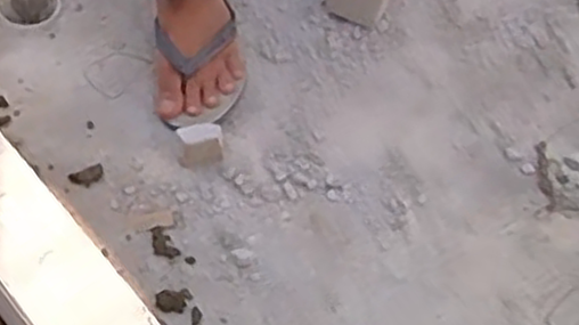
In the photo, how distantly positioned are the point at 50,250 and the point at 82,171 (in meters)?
0.30

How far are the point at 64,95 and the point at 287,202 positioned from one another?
0.29 meters

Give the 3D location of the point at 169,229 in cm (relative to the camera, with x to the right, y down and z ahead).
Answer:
(-12.9, 7.2, 87.2)

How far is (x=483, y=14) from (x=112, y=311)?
0.70 m

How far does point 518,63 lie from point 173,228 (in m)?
0.48

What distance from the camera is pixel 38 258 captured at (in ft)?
1.97

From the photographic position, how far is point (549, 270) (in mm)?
910

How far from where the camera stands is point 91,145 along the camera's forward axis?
91.5 centimetres

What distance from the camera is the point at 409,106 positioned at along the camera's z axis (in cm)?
100.1

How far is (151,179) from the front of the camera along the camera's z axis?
0.90 meters

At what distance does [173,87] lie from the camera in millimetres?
945

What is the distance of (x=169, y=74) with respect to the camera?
3.113 feet

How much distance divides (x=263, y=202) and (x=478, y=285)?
24.1cm

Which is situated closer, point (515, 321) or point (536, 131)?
point (515, 321)

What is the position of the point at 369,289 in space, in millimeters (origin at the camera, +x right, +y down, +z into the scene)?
(83, 133, 870)

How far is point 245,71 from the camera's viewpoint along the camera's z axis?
0.97 m

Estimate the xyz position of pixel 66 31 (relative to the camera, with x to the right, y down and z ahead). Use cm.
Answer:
(-27.4, -16.1, 99.9)

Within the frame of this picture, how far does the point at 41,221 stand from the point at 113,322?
0.334ft

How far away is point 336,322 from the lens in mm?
844

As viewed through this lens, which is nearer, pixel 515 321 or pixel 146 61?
pixel 515 321
